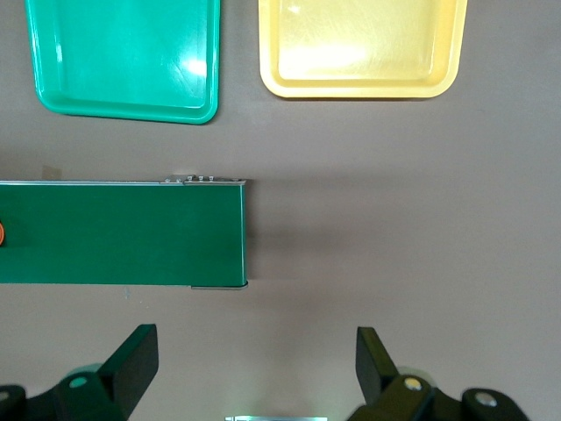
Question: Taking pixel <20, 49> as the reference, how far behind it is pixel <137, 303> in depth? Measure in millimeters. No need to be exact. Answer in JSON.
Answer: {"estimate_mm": 108}

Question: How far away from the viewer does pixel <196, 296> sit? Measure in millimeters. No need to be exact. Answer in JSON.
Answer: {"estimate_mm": 578}

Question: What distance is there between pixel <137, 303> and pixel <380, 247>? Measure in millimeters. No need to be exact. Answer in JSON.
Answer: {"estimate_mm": 424}

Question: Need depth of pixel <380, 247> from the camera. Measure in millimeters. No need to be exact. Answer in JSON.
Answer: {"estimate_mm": 549}

